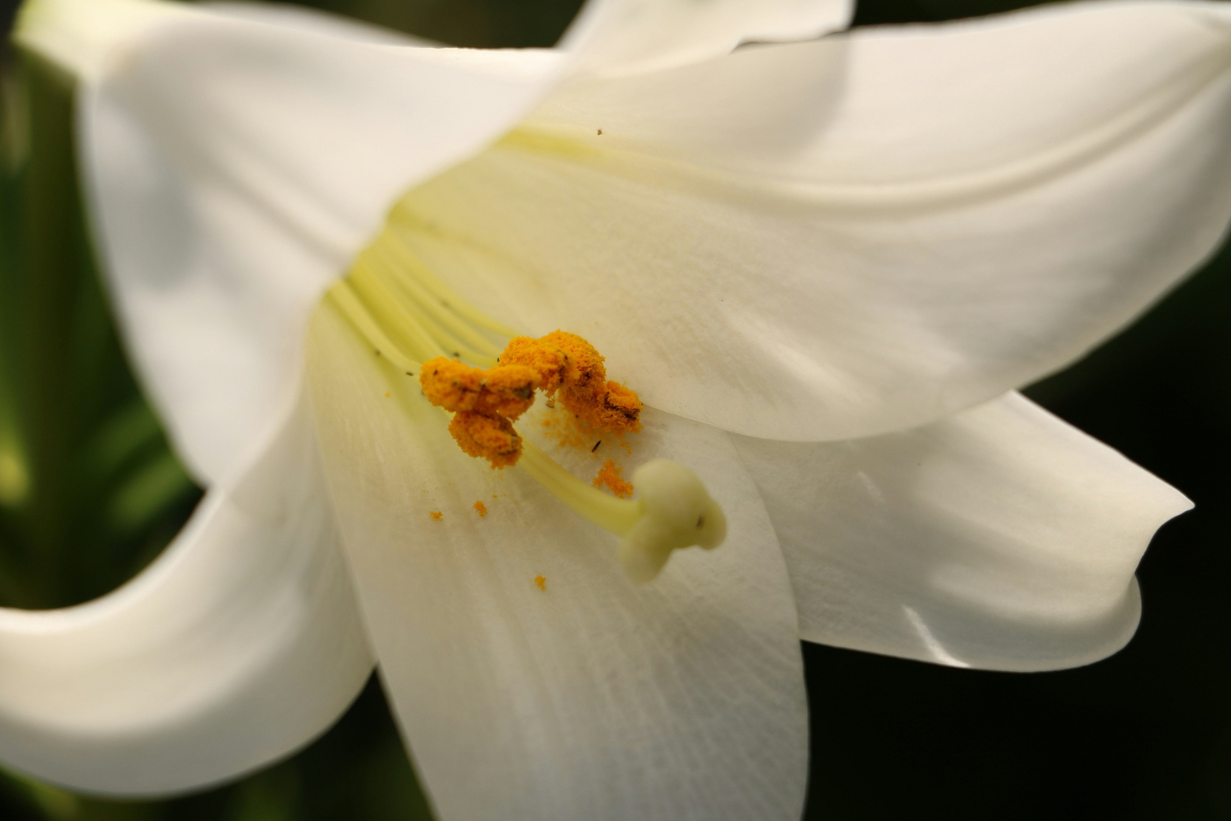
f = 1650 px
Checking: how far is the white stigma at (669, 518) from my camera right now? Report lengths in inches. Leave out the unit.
6
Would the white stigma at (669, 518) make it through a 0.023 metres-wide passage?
yes
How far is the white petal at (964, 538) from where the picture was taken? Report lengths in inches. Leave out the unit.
6
